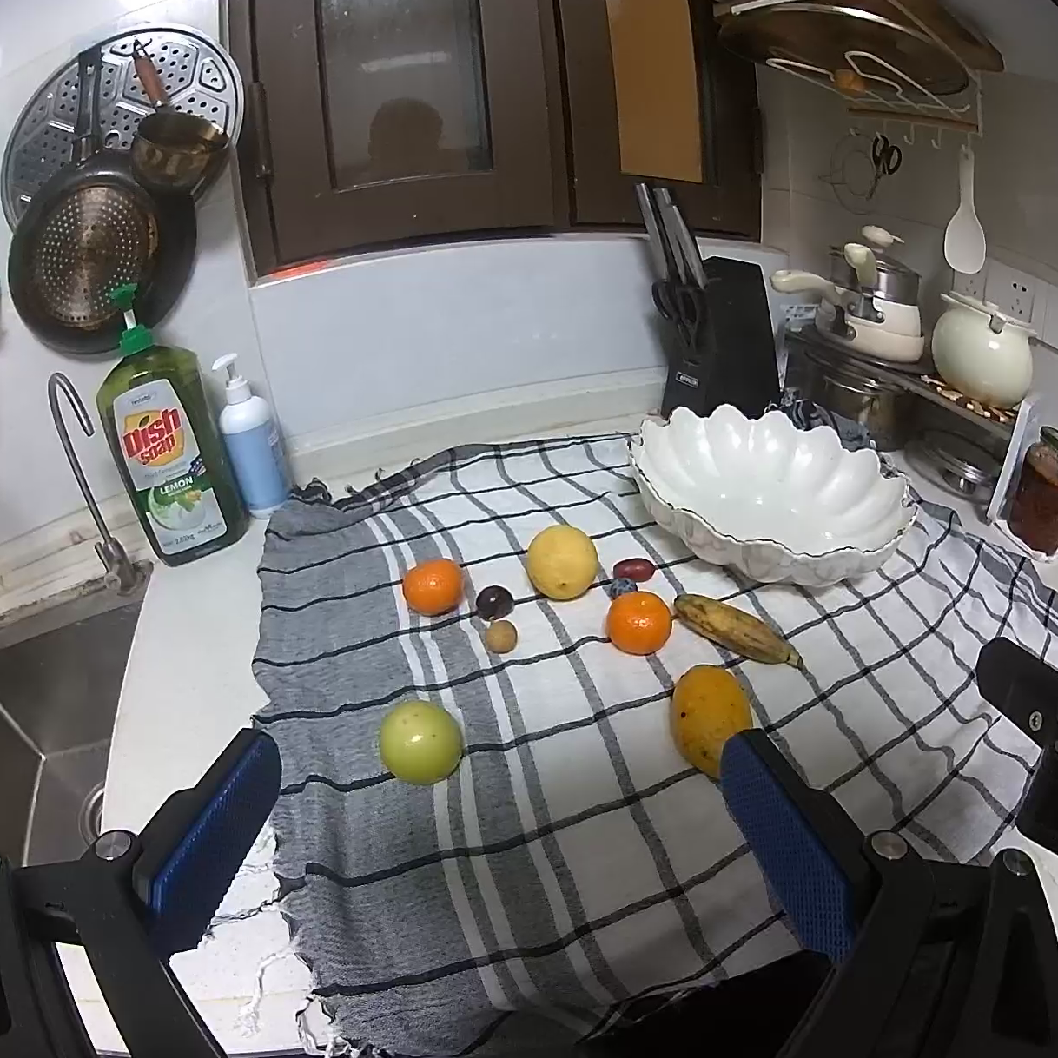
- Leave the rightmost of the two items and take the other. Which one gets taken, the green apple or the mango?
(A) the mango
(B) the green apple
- B
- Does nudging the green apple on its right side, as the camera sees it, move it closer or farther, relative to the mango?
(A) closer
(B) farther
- B
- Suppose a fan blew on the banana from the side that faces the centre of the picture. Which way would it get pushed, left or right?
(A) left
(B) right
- B
